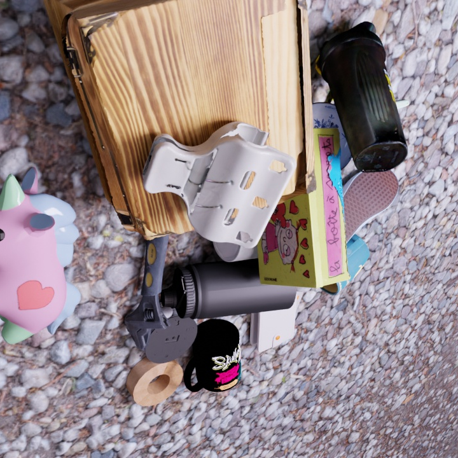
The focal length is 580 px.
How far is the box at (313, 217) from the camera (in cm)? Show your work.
Opposite edges: (314, 128), (326, 285)
Physical span across the view: about 22.5 cm
Span in the image = sqrt((326 - 314)^2 + (285 - 128)^2) = 157 px
Depth = focal length * physical span / span in the image = 580 * 22.5 / 157 = 83.1 cm
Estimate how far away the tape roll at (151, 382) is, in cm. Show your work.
Opposite edges: (126, 382), (181, 381)
Physical span across the view: about 9.4 cm
Span in the image = sqrt((181 - 126)^2 + (382 - 381)^2) = 55 px
Depth = focal length * physical span / span in the image = 580 * 9.4 / 55 = 99.1 cm
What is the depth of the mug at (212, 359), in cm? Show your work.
Opposite edges: (212, 319), (212, 391)
Physical span across the view: about 12.5 cm
Span in the image = 391 - 319 = 72 px
Depth = focal length * physical span / span in the image = 580 * 12.5 / 72 = 100.7 cm
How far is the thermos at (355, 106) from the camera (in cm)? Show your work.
Opposite edges: (340, 33), (393, 168)
Physical span across the view: about 20.2 cm
Span in the image = sqrt((393 - 340)^2 + (168 - 33)^2) = 145 px
Depth = focal length * physical span / span in the image = 580 * 20.2 / 145 = 80.8 cm
